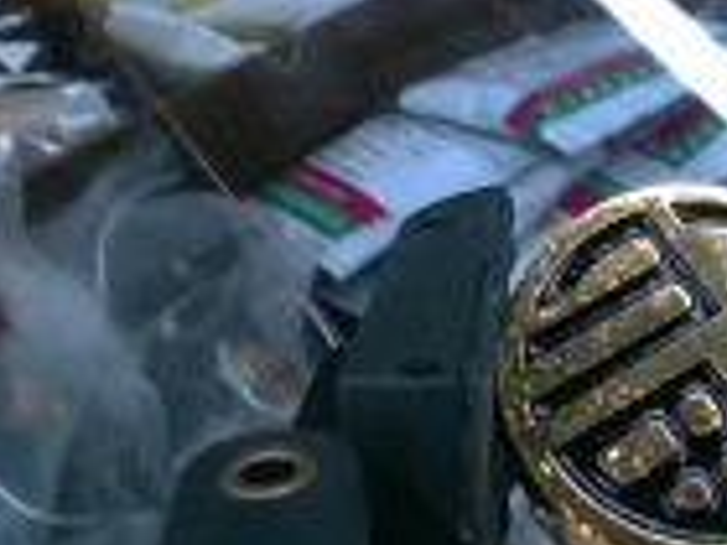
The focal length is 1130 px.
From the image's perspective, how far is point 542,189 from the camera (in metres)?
0.23

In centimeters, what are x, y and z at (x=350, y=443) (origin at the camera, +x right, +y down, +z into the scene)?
(0.0, 1.1, 7.3)

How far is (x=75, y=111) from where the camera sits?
0.798 ft

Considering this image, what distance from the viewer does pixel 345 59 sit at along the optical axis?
0.866ft

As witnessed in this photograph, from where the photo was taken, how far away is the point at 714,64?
0.25 m

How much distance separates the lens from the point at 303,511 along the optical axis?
0.217 ft

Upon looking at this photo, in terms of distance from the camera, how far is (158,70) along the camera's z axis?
0.26 m

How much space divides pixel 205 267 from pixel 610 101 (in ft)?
0.31

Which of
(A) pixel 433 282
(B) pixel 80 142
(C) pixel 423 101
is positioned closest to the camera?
(A) pixel 433 282

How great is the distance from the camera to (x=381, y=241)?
0.741 feet

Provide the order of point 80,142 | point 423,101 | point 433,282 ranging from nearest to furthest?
point 433,282 < point 80,142 < point 423,101

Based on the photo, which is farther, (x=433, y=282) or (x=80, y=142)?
(x=80, y=142)

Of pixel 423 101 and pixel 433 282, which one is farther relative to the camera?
pixel 423 101

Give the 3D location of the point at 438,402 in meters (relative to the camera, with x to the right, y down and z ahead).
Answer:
(0.005, 0.008, 0.071)

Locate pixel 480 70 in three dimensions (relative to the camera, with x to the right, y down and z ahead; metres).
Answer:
(0.027, -0.047, 0.257)

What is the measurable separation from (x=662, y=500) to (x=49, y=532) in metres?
0.14

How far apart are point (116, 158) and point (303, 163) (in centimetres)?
4.5

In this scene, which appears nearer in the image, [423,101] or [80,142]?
[80,142]

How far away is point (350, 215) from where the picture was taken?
23.8 cm

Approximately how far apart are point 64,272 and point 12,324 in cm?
1.3

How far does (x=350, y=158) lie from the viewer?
0.857 ft

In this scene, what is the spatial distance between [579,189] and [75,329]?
102mm
